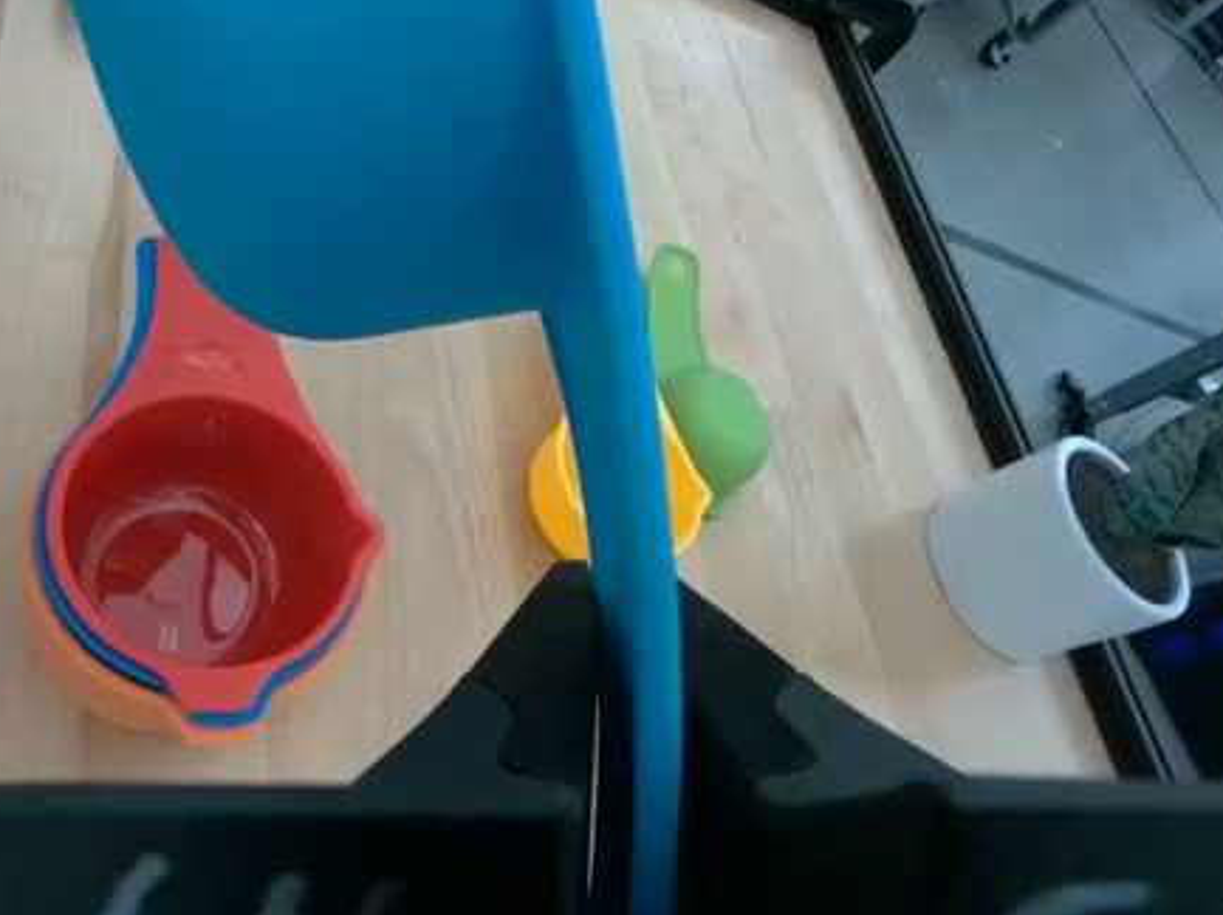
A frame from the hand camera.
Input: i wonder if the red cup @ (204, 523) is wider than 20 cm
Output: No.
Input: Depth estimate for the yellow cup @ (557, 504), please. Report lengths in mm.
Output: 326 mm.
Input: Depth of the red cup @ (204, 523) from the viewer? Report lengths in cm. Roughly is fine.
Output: 27 cm.
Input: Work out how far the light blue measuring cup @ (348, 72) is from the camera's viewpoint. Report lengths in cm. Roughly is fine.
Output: 8 cm.
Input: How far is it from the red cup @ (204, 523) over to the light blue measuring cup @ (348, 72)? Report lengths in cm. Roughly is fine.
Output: 21 cm.
